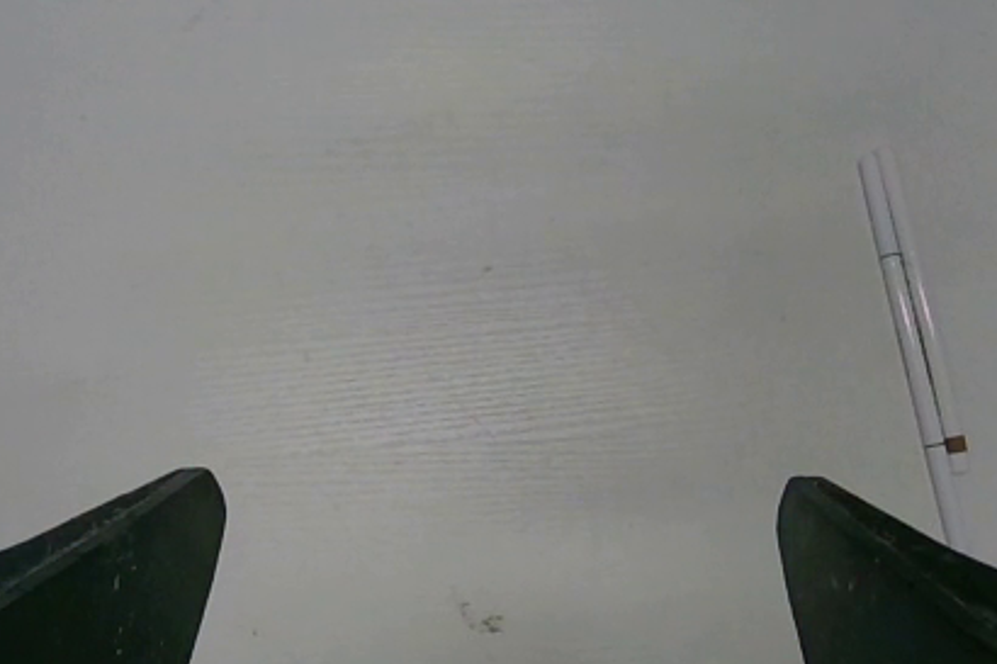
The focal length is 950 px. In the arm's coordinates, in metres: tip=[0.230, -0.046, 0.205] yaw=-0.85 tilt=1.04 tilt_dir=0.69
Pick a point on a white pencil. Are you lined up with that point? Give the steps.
White pencil: pixel (905, 307)
Where the gripper would land if lowered vertically: (498, 515)
Gap right in the picture: about 0.154 m
Gap up in the picture: about 0.078 m
Picture right, in the arm's axes = (cos(yaw), sin(yaw)) = (cos(-0.85), sin(-0.85)) = (0.660, -0.751)
Picture up, in the arm's axes = (-sin(yaw), cos(yaw)) = (0.751, 0.660)
Move = gap right * picture right + gap up * picture up = 0.154 * (0.660, -0.751) + 0.078 * (0.751, 0.660) = (0.160, -0.064) m
Target = tip + move = (0.230, -0.046) + (0.160, -0.064) = (0.390, -0.110) m
Distance to move = sqrt(0.160^2 + (-0.064)^2) = 0.172 m
Lined up (within 0.02 m)? 0.172 >= 0.02, so no
